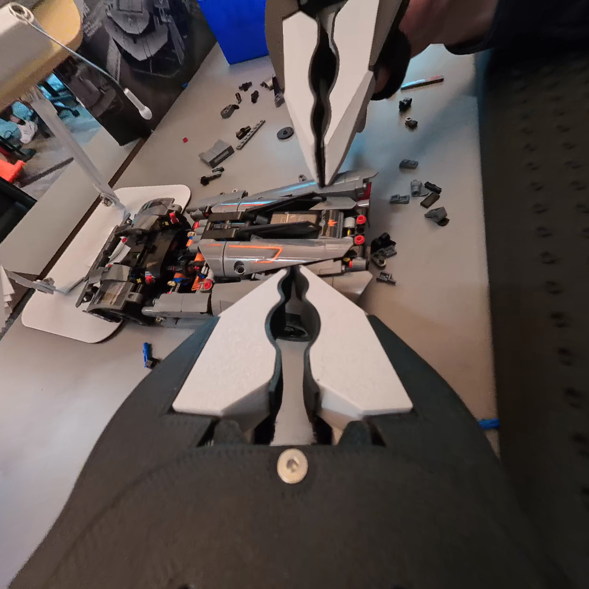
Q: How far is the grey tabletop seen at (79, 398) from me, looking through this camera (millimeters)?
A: ~231 millimeters.
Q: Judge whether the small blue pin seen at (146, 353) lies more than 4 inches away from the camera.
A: Yes.
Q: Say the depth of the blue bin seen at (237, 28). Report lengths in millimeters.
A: ~438 millimeters.
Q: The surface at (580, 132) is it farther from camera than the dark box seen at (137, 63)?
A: No.
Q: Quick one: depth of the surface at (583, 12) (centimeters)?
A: ~21.3 centimeters.
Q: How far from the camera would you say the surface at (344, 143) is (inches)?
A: ~6.4 inches.
